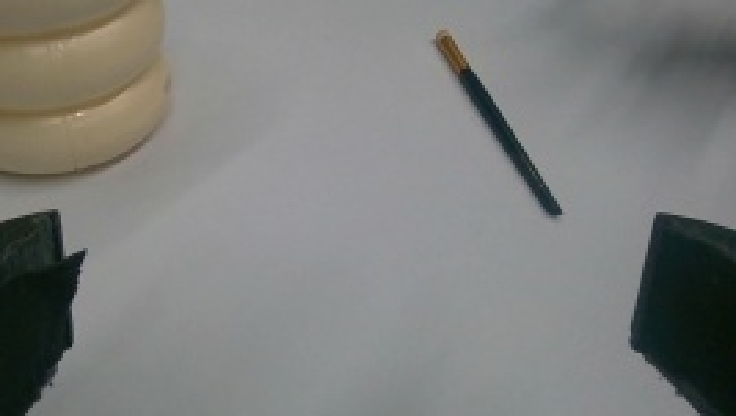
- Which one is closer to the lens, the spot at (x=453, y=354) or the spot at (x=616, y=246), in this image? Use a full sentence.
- The nearer to the camera, of the spot at (x=453, y=354) and the spot at (x=616, y=246), is the spot at (x=453, y=354).
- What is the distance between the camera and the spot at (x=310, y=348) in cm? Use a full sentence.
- The camera sees the spot at (x=310, y=348) at a depth of 21.0 centimetres.
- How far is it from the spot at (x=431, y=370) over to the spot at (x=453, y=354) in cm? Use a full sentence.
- Taking depth into account, the spot at (x=431, y=370) and the spot at (x=453, y=354) are 1.1 centimetres apart.
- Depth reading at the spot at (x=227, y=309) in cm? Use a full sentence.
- The depth of the spot at (x=227, y=309) is 21.4 centimetres.
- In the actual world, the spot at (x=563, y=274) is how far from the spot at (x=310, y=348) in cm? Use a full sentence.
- The distance separating the spot at (x=563, y=274) and the spot at (x=310, y=348) is roughly 11.2 centimetres.
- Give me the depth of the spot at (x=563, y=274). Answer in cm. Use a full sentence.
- The spot at (x=563, y=274) is at a depth of 25.5 centimetres.
